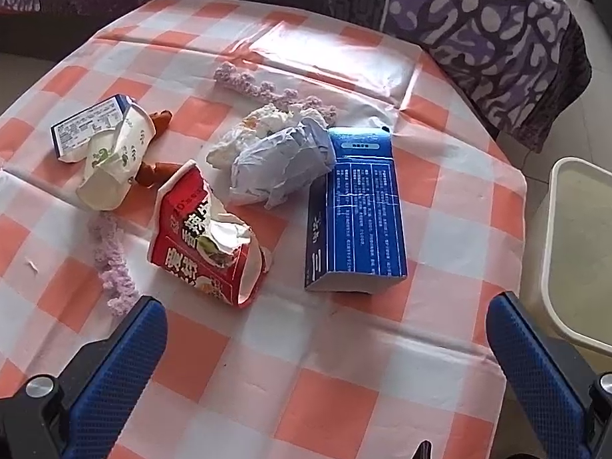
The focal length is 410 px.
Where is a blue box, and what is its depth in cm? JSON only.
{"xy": [355, 245], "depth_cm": 28.8}
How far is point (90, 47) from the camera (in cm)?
50.0
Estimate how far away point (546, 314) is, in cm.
29.5
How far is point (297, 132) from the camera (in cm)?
31.5
